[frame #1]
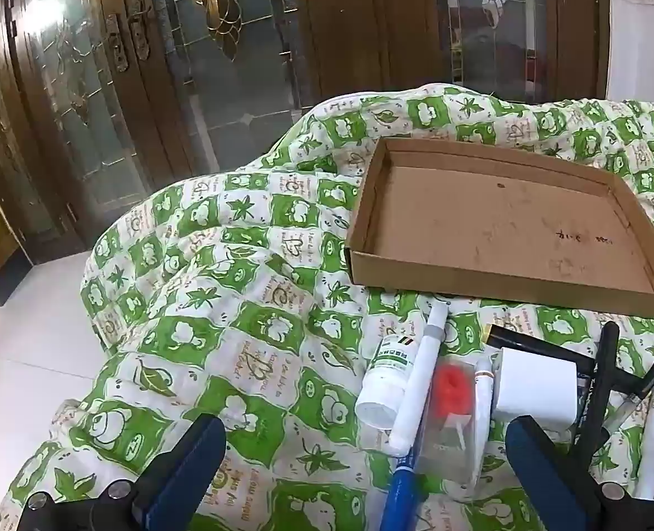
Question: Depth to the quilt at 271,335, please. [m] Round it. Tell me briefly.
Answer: Approximately 0.21m.

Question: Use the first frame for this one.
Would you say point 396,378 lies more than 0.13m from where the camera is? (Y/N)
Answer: Y

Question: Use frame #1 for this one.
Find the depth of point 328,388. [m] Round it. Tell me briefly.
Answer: Roughly 0.20m from the viewpoint.

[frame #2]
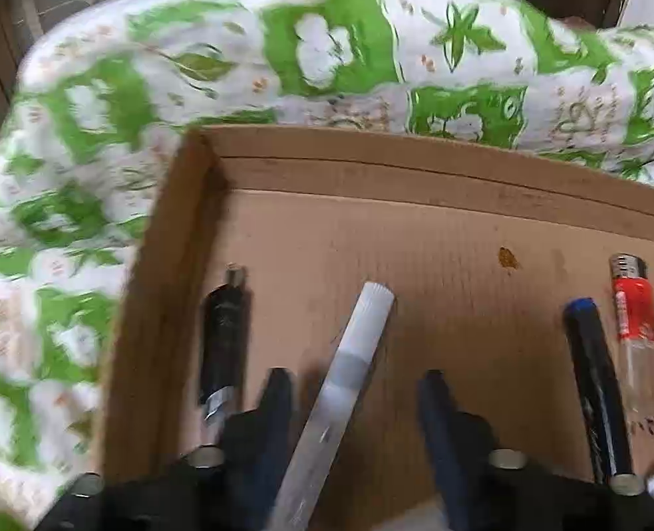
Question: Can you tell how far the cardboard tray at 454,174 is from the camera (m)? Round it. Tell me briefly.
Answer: I'd say 0.17m.

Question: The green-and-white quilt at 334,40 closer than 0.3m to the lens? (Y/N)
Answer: Y

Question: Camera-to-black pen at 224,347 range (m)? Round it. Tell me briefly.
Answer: I'd estimate 0.14m.

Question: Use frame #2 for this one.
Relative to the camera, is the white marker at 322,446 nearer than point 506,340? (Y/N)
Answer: Y

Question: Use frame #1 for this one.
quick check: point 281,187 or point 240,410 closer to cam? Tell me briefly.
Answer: That would be point 240,410.

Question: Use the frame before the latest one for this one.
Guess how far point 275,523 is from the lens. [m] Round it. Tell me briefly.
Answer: 0.10m.

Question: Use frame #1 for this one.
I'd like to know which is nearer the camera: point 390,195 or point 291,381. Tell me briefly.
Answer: Point 291,381 is in front.

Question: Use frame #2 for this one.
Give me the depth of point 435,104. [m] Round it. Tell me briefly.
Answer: I'd say 0.14m.

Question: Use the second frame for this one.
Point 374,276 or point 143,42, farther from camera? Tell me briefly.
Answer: Point 374,276 is further.

